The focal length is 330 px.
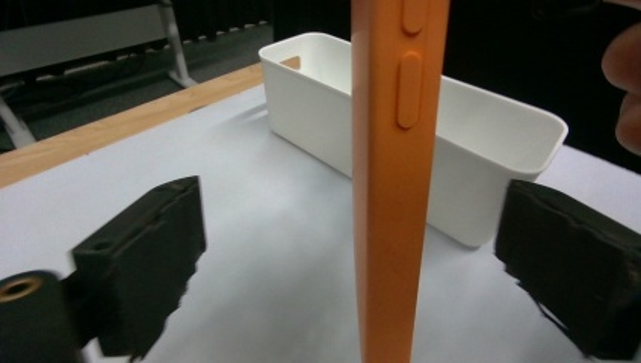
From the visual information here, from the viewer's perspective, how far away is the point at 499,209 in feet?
0.773

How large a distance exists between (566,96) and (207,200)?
776mm

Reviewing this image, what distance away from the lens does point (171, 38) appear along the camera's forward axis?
1629 millimetres

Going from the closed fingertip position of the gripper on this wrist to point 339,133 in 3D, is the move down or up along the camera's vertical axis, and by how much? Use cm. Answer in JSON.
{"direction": "up", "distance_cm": 5.3}

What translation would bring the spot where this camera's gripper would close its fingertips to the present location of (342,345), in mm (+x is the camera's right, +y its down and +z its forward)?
(5, 101, 104)

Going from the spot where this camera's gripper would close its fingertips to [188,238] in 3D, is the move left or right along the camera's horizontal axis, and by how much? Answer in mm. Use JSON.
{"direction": "left", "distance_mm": 43}

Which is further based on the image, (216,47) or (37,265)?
(216,47)

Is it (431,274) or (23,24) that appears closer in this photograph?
(431,274)

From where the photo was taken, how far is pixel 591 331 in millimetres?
65

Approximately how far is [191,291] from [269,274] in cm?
5.8

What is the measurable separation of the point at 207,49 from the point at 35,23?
974mm

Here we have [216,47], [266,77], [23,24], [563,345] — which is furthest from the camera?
[216,47]

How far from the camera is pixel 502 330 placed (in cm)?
23.1

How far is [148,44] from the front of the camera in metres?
2.027

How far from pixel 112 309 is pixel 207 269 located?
205 mm

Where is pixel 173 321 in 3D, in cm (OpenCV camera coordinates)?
(-10.1, 9.6, 22.4)

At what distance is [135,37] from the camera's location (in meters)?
1.559

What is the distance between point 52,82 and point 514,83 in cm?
214.8

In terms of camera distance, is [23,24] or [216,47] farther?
[216,47]

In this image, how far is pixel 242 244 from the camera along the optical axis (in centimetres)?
27.3

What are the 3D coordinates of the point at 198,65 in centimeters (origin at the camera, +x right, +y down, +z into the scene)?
(-74.8, -71.4, 200.7)

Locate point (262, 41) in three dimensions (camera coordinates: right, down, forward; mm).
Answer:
(-419, -1007, 2348)

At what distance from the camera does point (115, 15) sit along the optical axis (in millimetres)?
1454

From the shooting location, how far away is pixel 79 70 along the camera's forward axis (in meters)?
1.848

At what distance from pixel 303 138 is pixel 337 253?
137 mm

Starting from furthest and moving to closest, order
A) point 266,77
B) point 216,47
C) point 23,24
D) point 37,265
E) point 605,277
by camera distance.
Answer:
1. point 216,47
2. point 23,24
3. point 266,77
4. point 37,265
5. point 605,277

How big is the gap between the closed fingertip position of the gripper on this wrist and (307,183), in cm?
21.9
